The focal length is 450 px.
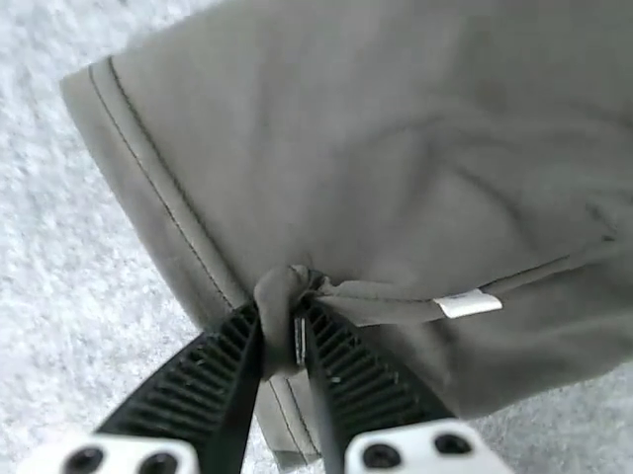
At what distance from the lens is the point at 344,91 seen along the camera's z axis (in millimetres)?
141

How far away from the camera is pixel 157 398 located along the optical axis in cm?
8.8

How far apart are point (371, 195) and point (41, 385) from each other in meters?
0.158

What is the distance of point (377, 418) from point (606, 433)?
0.159 m

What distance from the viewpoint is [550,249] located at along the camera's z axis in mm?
151

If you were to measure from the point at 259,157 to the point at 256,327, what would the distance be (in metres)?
0.058

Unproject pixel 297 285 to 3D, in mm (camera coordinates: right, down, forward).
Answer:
(-2, 16, 138)

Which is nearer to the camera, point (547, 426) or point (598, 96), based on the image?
point (598, 96)

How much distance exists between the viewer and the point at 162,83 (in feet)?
0.473

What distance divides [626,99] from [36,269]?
215 mm

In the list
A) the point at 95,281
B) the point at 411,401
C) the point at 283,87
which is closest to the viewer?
the point at 411,401

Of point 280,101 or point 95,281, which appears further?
point 95,281

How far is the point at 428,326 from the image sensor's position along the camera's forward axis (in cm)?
15.6

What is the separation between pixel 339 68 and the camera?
0.139 meters

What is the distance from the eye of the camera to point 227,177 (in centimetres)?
14.9

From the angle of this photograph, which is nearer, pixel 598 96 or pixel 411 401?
pixel 411 401

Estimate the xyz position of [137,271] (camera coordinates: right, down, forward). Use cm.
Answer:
(-6.4, 1.4, 17.3)

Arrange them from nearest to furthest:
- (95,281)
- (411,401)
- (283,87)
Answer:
(411,401), (283,87), (95,281)

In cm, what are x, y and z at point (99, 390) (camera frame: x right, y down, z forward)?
(-8.6, 6.5, 18.8)

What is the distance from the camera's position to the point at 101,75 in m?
0.145

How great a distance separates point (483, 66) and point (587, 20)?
0.034 meters

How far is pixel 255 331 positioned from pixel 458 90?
96 mm

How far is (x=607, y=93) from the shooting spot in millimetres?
141
